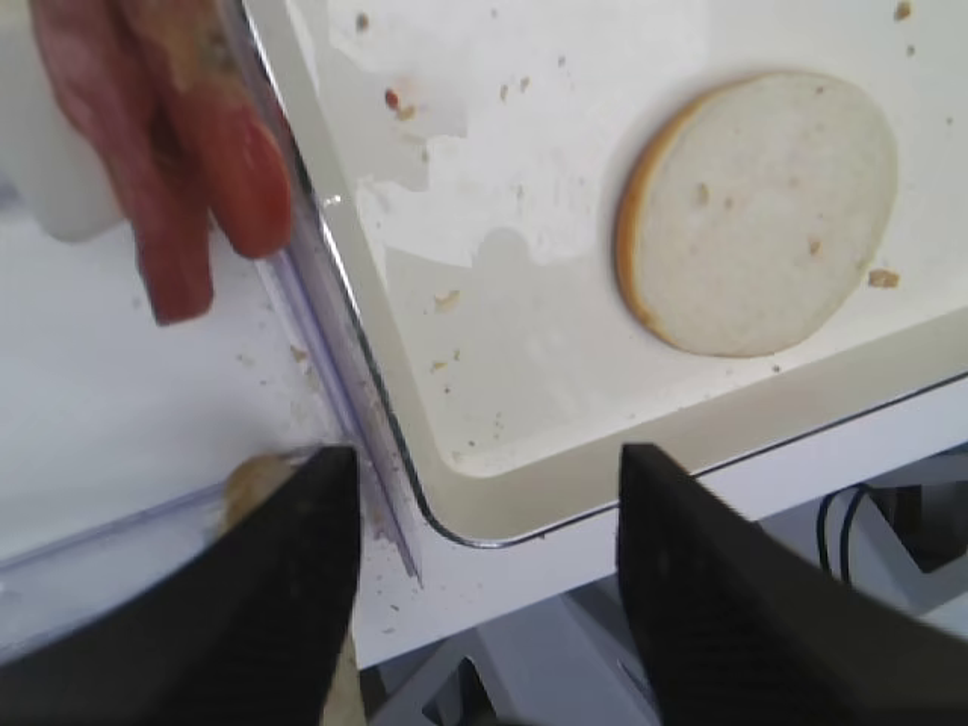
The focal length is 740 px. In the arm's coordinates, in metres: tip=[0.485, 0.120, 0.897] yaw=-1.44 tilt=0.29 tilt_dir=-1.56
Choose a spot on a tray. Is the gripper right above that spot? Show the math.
Tray: at (516, 363)
Going straight down, the gripper lands at: (377, 276)
Offset right in the image ≈ 0.045 m
Offset up in the image ≈ -0.036 m
Image right, in the arm's axes = (cos(yaw), sin(yaw)) = (cos(-1.44), sin(-1.44)) = (0.130, -0.991)
Image up, in the arm's axes = (-sin(yaw), cos(yaw)) = (0.991, 0.130)
Move = offset right · image right + offset up · image up = 0.045 · (0.130, -0.991) + (-0.036) · (0.991, 0.130) = (-0.030, -0.049) m
New position = tip + move = (0.485, 0.120) + (-0.030, -0.049) = (0.455, 0.071) m
Length of the move = √((-0.030)² + (-0.049)²) = 0.057 m
Lined up (within 0.02 m)? 0.057 ≥ 0.02, so no
